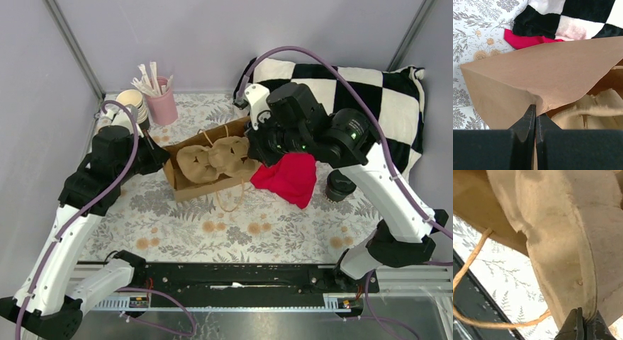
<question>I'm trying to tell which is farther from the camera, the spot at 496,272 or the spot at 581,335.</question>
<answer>spot at 496,272</answer>
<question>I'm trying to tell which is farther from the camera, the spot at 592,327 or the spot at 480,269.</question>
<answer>spot at 480,269</answer>
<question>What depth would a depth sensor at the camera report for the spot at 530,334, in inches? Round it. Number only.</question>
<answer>21</answer>
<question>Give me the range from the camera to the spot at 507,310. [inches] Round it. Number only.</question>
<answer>21</answer>
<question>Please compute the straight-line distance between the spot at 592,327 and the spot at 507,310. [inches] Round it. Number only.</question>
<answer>17</answer>
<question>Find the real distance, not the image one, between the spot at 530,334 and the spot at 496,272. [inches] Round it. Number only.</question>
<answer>5</answer>
